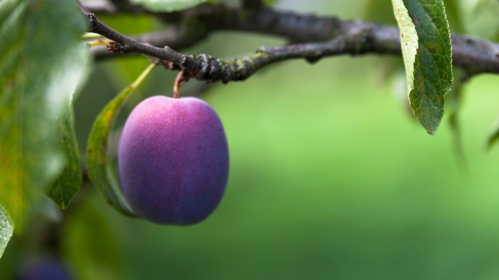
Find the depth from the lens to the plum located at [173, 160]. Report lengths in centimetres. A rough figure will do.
approx. 30 cm
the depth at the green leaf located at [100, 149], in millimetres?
approx. 324 mm
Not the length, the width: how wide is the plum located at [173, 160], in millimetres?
approx. 38 mm
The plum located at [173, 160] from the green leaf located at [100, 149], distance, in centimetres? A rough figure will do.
approx. 3 cm
